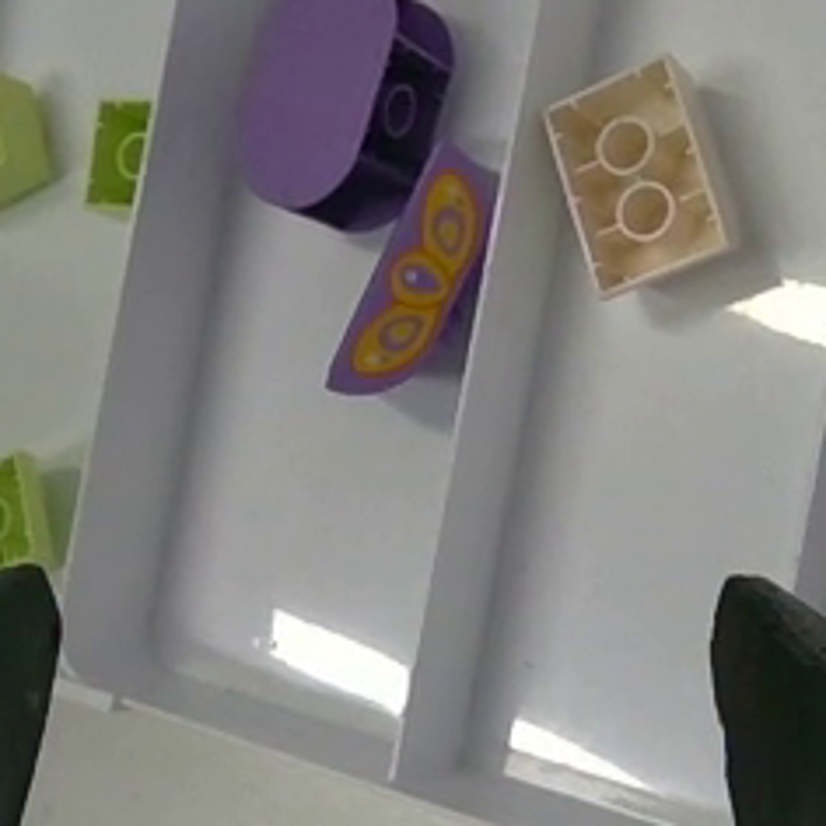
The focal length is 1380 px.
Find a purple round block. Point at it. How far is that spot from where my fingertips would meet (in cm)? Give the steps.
Where the fingertips would meet: pixel (377, 604), depth ≈ 14.9 cm
Purple round block: pixel (355, 57), depth ≈ 33.0 cm
Forward = object depth − fingertip depth = 33.0 − 14.9 = 18.1 cm
Right of the fingertips ≈ -1.2 cm
Down from the fingertips ≈ -10.9 cm
Total distance = √(forward² + right² + down²) = √(18.1² + (-1.2)² + (-10.9)²) = 21.2 cm
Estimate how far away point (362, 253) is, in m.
0.361
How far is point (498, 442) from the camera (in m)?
0.326
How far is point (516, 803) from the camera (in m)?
0.315
